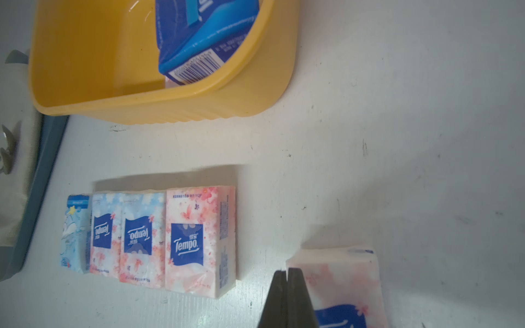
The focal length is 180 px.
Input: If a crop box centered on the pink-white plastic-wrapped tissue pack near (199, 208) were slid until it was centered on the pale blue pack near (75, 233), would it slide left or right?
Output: left
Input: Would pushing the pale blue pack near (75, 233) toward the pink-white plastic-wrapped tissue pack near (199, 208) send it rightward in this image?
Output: yes
